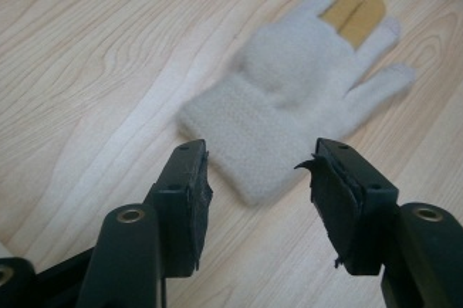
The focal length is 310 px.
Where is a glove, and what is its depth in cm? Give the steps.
Location: (291, 97)
Opposite edges: (254, 36), (342, 138)
Span in the image = √((342 − 254)² + (138 − 36)²) = 135 px
Real span ≈ 8.7 cm
Depth = focal length × real span / span in the image = 310 × 8.7 / 135 = 20.0 cm
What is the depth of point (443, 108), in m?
0.23
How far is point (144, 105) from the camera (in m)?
0.20
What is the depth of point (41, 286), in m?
0.06
